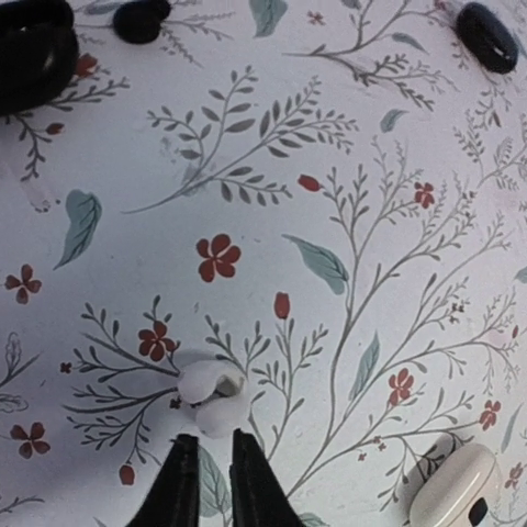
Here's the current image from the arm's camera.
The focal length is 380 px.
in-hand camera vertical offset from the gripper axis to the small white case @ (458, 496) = Down: 2.3 inches
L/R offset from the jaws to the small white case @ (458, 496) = Right: 4.2 inches
